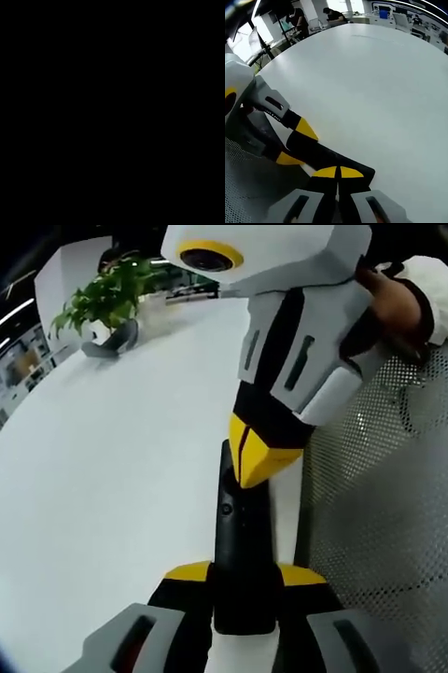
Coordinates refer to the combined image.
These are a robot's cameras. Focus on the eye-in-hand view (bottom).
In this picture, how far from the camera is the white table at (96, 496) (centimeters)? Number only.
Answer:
16.9
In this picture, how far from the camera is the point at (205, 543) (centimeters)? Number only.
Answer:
13.2
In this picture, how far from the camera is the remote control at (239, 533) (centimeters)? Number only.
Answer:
11.4
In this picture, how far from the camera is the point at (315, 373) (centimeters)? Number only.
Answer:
5.9
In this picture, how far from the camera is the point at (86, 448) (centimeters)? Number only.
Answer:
21.8
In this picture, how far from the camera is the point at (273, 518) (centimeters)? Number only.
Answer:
13.8
